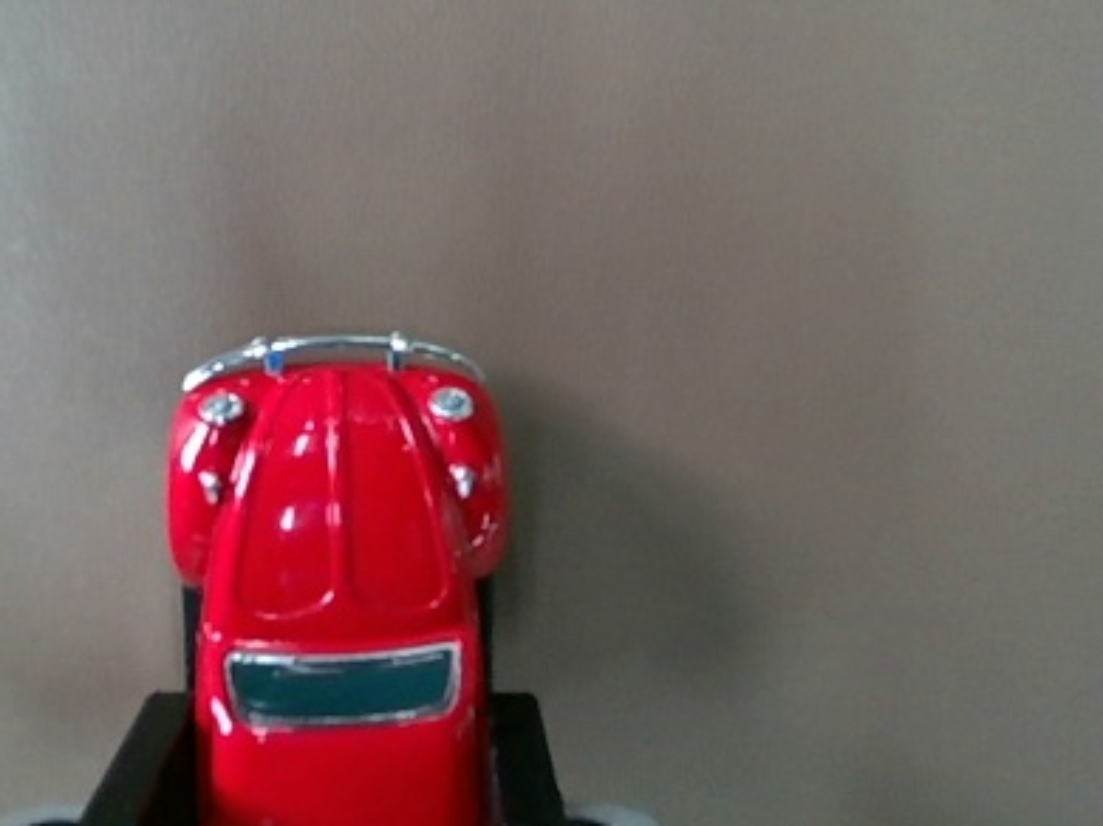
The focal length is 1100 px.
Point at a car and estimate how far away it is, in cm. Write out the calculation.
Pixel: (337, 459)
Edge pixels: (191, 673), (485, 665)
Size in pixels = √((485 − 191)² + (673 − 665)²) = 294 px
Physical size ≈ 3.5 cm
Depth = focal length × physical size ÷ size in pixels = 1100 × 3.5 ÷ 294 = 13.1 cm
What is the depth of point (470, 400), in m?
0.140
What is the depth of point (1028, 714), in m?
0.178
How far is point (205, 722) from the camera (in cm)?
13.0
